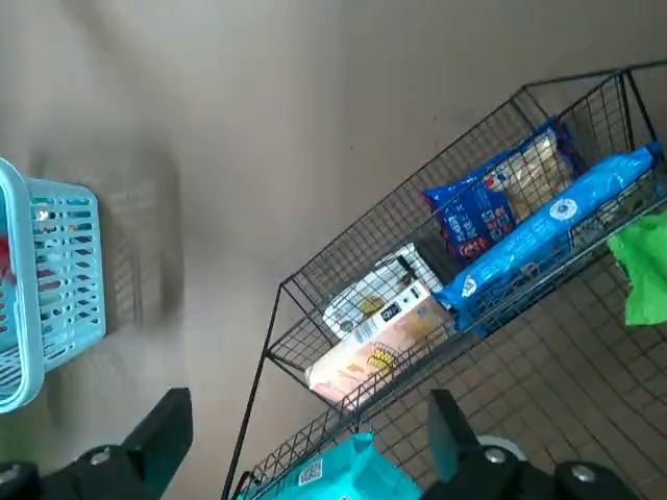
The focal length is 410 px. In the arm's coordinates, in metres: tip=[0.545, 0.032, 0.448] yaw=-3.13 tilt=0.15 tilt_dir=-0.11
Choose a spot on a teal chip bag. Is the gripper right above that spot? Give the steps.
Teal chip bag: pixel (348, 471)
Spot straight below the gripper: (374, 259)
Error right in the image ≈ 0.005 m, ignoring height (the point only appears left of the landing spot because of the viewpoint)
Error up in the image ≈ -0.075 m
Image right, in the arm's axes = (cos(yaw), sin(yaw)) = (cos(-3.13), sin(-3.13)) = (-1.000, -0.012)
Image up, in the arm's axes = (-sin(yaw), cos(yaw)) = (0.012, -1.000)
Move = error right × image right + error up × image up = 0.005 × (-1.000, -0.012) + (-0.075) × (0.012, -1.000) = (-0.006, 0.075) m
New position = tip + move = (0.545, 0.032) + (-0.006, 0.075) = (0.539, 0.107) m
Length of the move = √((-0.006)² + 0.075²) = 0.075 m
Lined up (within 0.02 m)? 0.075 ≥ 0.02, so no
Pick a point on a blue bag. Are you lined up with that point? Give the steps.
Blue bag: pixel (538, 244)
Spot straight below the gripper: (374, 259)
Error right in the image ≈ 0.157 m
Error up in the image ≈ 0.039 m
Image right, in the arm's axes = (cos(yaw), sin(yaw)) = (cos(-3.13), sin(-3.13)) = (-1.000, -0.012)
Image up, in the arm's axes = (-sin(yaw), cos(yaw)) = (0.012, -1.000)
Move = error right × image right + error up × image up = 0.157 × (-1.000, -0.012) + 0.039 × (0.012, -1.000) = (-0.157, -0.041) m
New position = tip + move = (0.545, 0.032) + (-0.157, -0.041) = (0.388, -0.009) m
Length of the move = √((-0.157)² + (-0.041)²) = 0.162 m
Lined up (within 0.02 m)? 0.162 ≥ 0.02, so no
